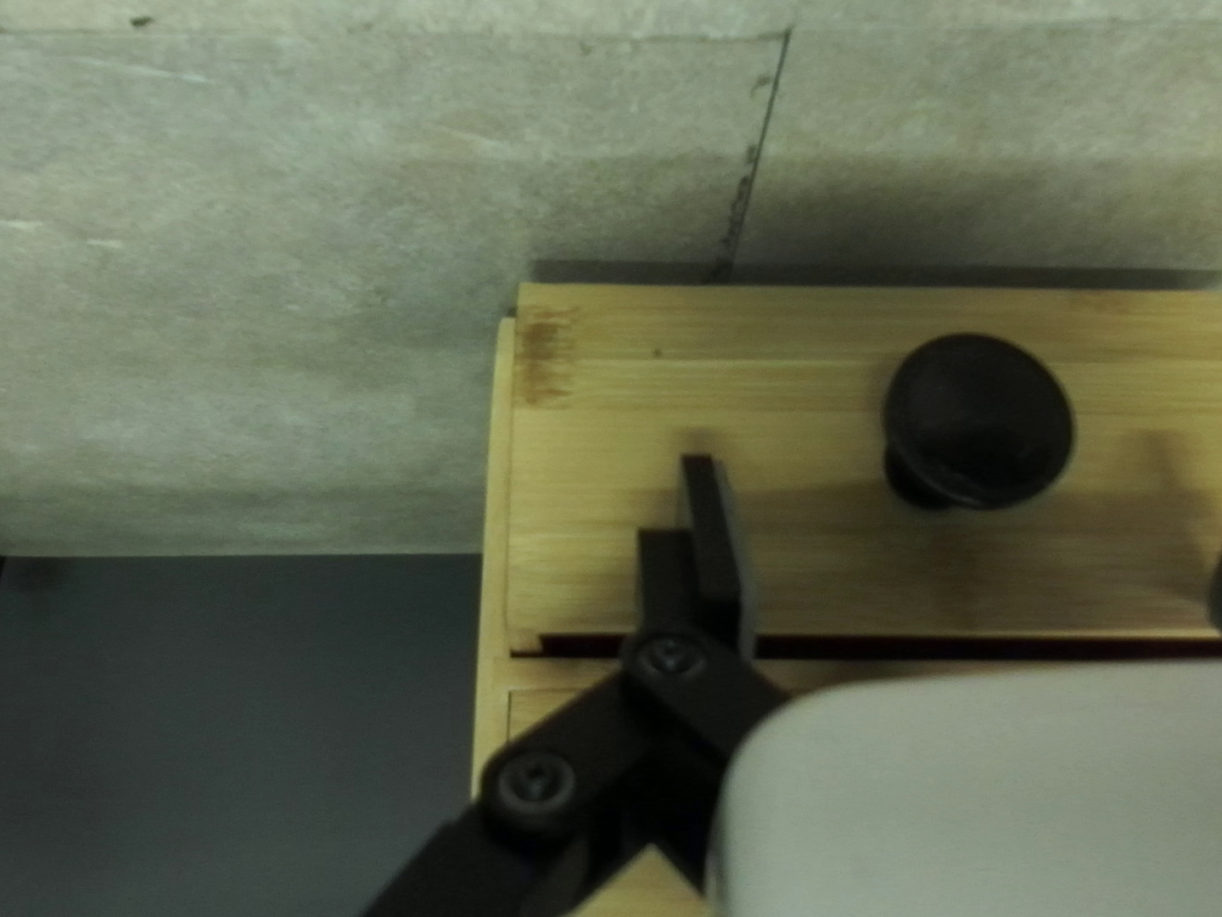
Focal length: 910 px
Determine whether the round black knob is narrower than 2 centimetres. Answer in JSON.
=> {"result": false}
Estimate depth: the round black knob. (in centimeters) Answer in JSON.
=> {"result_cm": 16.0}
